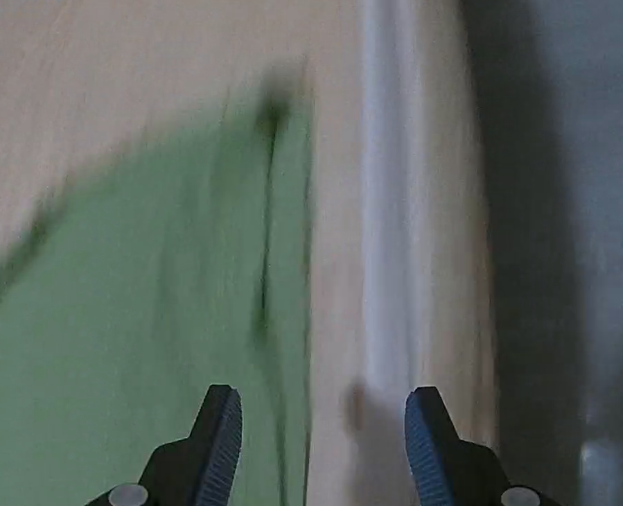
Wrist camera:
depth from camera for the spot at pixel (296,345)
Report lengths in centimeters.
19.5 cm, roughly.
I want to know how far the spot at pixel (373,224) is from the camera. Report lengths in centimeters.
I'd estimate 18.7 cm.
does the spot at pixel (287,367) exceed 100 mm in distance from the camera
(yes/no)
yes
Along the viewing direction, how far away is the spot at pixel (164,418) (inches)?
About 8.9 in.
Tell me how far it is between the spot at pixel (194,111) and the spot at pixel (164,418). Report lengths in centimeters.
Close to 16.3 cm.
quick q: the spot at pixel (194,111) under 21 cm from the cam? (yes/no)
no
